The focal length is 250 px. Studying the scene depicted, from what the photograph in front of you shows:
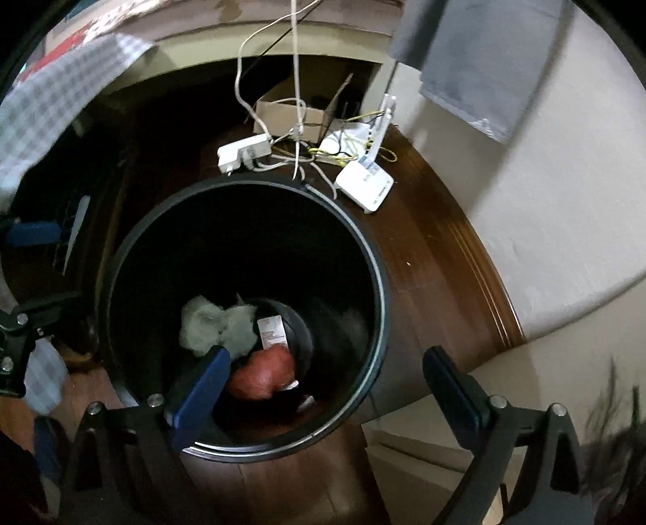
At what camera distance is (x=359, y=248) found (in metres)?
0.203

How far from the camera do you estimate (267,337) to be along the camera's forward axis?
0.341 meters

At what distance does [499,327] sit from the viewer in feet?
1.424

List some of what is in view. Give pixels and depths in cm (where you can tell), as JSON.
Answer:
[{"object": "wall", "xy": [545, 202]}, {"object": "black bin", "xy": [374, 259], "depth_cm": 19.7}]

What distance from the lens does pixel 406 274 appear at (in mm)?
489

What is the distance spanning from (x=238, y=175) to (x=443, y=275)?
45.3 centimetres

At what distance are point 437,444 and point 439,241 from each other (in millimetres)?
477

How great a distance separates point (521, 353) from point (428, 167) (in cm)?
49.3

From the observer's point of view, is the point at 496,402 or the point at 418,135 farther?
the point at 418,135

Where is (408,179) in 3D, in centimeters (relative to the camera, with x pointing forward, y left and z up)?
(61.2, -22.5, 26.8)

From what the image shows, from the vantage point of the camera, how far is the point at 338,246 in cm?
23.2

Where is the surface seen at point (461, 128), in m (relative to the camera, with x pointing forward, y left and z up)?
(0.421, -0.304, 0.338)

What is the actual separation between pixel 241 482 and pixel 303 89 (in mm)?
1012

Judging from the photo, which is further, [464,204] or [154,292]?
[464,204]

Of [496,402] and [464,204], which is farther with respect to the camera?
[464,204]

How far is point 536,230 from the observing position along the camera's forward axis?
321 mm

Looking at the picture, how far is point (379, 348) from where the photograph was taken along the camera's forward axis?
0.540ft

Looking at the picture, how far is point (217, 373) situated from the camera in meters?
0.091
